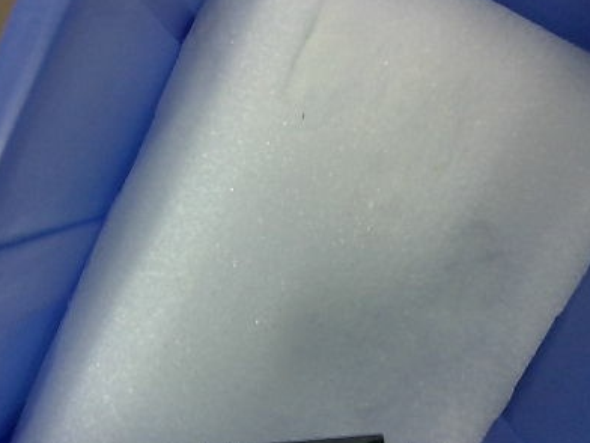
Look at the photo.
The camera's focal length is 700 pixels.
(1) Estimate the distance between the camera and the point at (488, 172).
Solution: about 10.3 inches
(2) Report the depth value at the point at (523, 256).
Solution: about 10.4 inches
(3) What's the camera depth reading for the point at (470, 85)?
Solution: about 10.2 inches
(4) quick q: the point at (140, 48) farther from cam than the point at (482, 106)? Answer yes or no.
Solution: no
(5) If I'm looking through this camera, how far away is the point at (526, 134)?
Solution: about 10.3 inches
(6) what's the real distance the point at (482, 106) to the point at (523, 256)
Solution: about 2.3 inches
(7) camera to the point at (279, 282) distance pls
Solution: about 10.3 inches
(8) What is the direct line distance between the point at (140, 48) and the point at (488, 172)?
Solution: about 5.2 inches
